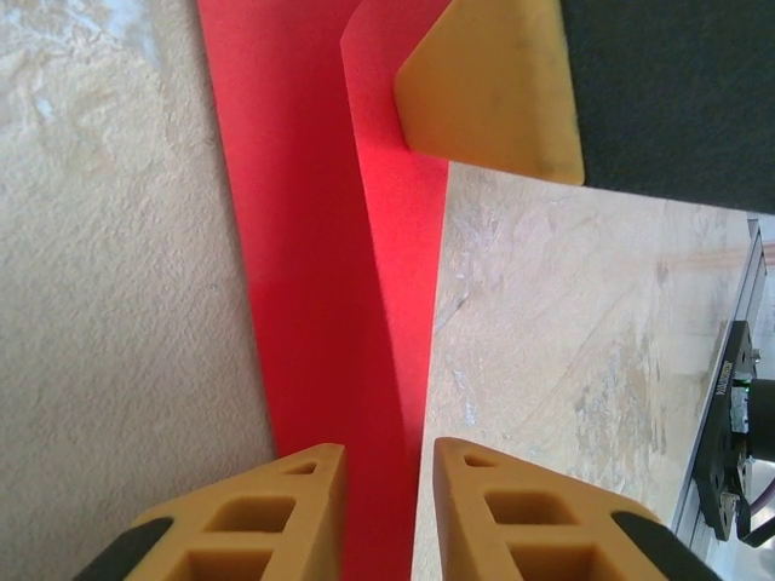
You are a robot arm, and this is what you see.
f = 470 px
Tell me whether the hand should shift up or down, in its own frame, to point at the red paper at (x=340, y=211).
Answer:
up
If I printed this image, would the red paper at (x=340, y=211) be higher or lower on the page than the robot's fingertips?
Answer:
higher
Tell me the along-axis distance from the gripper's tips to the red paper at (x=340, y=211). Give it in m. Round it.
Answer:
0.02
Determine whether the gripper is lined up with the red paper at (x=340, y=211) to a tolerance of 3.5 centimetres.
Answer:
nope
